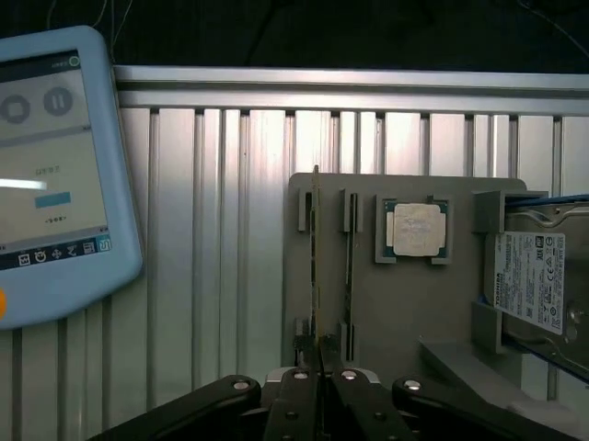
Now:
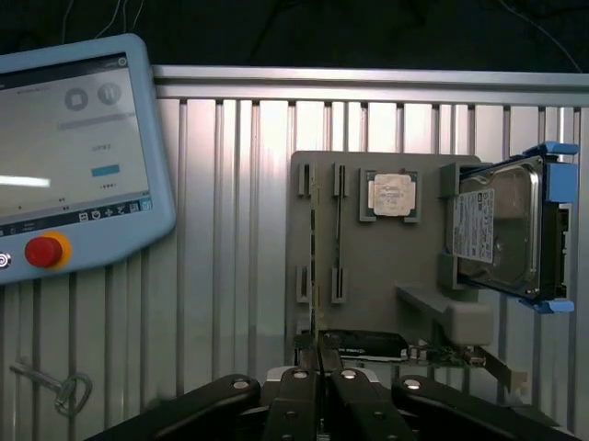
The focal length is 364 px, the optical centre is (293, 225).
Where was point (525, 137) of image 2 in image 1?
[580, 155]
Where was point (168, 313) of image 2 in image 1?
[136, 375]
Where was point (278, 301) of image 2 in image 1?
[273, 361]
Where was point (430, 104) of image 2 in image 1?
[462, 114]
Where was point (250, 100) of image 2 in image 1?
[238, 109]
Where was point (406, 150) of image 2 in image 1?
[432, 171]
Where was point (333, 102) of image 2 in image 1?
[342, 112]
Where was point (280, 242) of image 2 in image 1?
[275, 287]
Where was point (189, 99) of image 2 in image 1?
[161, 108]
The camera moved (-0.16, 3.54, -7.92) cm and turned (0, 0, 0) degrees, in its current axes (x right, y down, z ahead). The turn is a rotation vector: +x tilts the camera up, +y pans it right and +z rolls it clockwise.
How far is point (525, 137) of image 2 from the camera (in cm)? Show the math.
In image 1: (580, 155)
Lens distortion: small
With the camera's turn undone = (580, 155) rotated by (0, 0, 0) degrees = (580, 155)
Disparity in x = 580 - 525 = 55 px
Pixels from centre = 580 - 293 = 287 px
Depth = (focal length * move right - pixels from centre * move ahead) / disparity = (364 * (-0.16) - 287 * (-7.92)) / 55 = (-58.24 - (-2273.04)) / 55 = 2214.8 / 55 = 40.3 cm
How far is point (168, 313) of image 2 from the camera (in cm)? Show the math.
In image 1: (136, 375)
Lens distortion: small
With the camera's turn undone = (136, 375) rotated by (0, 0, 0) degrees = (136, 375)
Disparity in y = 375 - 313 = 62 px
Pixels from centre = 375 - 225 = 150 px
Depth = (focal length * move down - pixels from centre * move ahead) / disparity = (364 * 3.54 - 150 * (-7.92)) / 62 = (1288.56 - (-1188)) / 62 = 2476.56 / 62 = 39.9 cm
